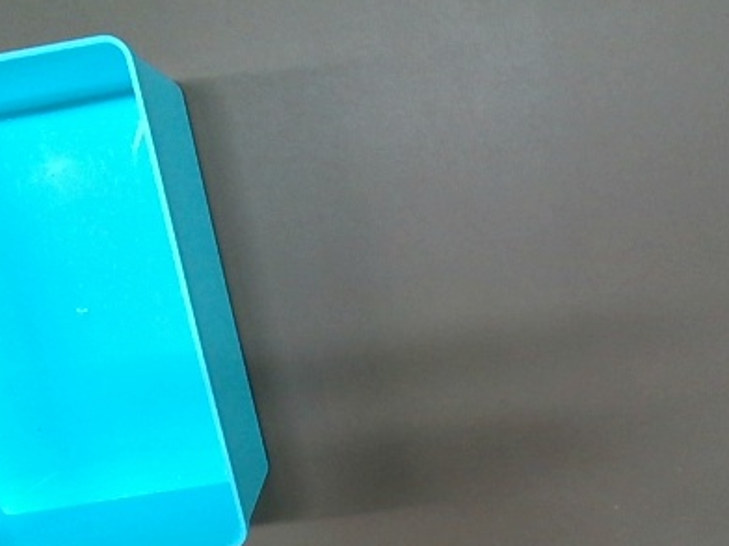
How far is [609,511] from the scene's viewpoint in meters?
0.536

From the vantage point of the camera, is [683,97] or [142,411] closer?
[683,97]

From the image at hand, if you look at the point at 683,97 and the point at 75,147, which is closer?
the point at 683,97

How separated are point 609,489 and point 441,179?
27.1 cm

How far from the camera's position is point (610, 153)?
1.650 feet

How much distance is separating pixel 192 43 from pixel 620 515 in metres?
0.470

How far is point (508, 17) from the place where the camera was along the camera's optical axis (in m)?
0.500

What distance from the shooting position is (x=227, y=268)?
54.4 cm

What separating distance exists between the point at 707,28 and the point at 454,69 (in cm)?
17.4

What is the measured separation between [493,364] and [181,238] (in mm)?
238

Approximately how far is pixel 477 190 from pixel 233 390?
0.724 ft

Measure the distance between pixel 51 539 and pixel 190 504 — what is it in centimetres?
9.8

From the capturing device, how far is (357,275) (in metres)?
0.534

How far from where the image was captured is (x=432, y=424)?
543 mm

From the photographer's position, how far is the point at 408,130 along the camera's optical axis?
20.36 inches

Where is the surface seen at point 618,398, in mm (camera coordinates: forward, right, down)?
(524, 192, 95)

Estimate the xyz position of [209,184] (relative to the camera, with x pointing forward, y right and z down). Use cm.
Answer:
(53.8, -10.9, -6.2)

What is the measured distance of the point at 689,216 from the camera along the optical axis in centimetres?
50.2

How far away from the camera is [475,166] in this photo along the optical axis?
1.689 ft

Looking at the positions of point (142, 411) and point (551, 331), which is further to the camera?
point (142, 411)

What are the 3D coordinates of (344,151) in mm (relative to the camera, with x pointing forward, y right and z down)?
(524, -12, -85)
